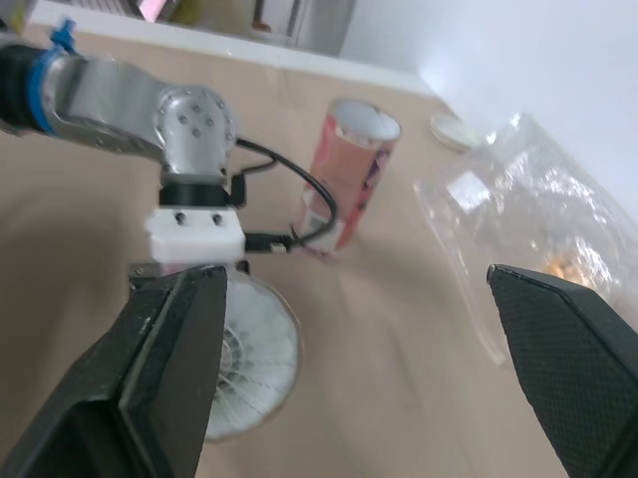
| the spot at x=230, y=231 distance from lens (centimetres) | 25.0 |
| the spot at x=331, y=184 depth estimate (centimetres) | 35.9 |
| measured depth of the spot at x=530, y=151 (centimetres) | 51.0 |
